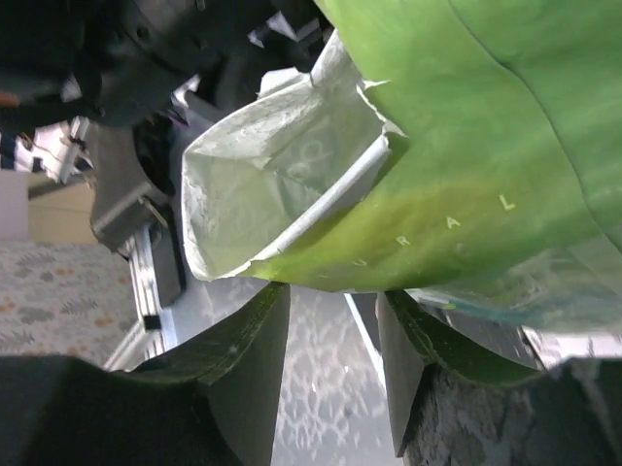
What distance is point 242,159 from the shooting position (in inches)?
5.28

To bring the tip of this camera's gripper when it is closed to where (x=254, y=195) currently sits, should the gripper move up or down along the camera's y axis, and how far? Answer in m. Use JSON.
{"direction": "up", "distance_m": 0.032}

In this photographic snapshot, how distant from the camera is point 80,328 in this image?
1894 millimetres

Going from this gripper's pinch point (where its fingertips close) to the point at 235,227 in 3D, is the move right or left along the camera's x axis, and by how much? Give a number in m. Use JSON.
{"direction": "left", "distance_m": 0.031}

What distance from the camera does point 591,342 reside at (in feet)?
0.800

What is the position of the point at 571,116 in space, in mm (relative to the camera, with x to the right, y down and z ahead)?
(56, -25, 87)

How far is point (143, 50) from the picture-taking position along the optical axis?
16.9cm

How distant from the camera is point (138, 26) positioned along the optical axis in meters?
0.163

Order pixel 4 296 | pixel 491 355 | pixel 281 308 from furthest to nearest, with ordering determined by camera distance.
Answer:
1. pixel 4 296
2. pixel 281 308
3. pixel 491 355

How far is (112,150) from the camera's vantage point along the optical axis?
0.697m

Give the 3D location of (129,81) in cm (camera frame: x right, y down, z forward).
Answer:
(-7.5, -6.3, 18.0)

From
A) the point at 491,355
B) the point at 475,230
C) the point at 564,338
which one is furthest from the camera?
the point at 564,338

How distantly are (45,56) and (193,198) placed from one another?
0.243 feet

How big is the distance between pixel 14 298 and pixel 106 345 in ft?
1.375

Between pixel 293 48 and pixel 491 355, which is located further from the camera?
pixel 293 48

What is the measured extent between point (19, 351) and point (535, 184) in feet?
6.759

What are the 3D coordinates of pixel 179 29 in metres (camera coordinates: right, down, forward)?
(-0.050, -0.078, 0.163)

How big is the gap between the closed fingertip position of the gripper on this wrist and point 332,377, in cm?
27.4

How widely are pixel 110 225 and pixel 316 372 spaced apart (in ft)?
1.588

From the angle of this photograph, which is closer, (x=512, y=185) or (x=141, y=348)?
(x=512, y=185)

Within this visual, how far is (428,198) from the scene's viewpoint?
0.100 m

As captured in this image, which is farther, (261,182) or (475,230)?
(261,182)

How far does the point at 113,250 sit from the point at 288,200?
0.741m

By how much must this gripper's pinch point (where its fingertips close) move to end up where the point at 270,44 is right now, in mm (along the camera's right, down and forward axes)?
(-36, -154, 152)

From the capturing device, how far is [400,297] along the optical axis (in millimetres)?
120

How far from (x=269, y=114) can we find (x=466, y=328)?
0.243m

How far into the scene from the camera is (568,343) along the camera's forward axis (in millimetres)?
253
